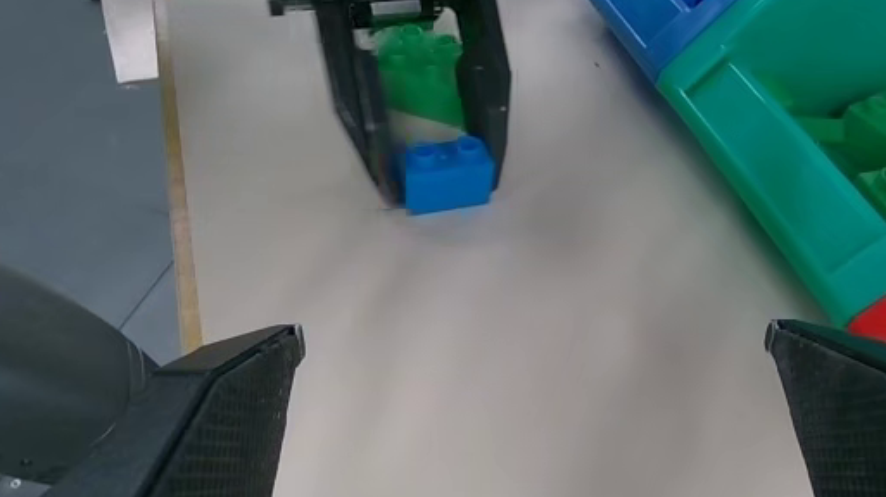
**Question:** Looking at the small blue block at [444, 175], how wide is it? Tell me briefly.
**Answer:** Around 3.2 cm, I'd say.

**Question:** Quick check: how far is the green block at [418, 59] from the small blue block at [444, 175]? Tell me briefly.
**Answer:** I get 6.0 cm.

